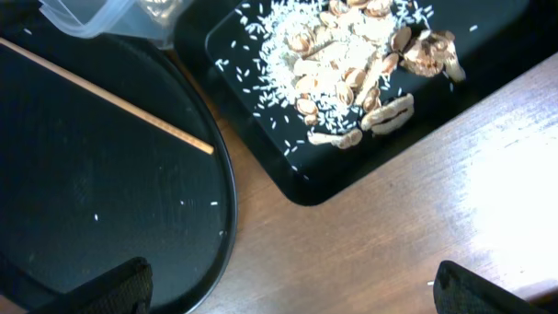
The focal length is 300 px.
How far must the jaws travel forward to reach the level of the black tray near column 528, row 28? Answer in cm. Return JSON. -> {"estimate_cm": 18.7}
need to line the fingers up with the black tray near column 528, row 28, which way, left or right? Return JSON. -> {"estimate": "right"}
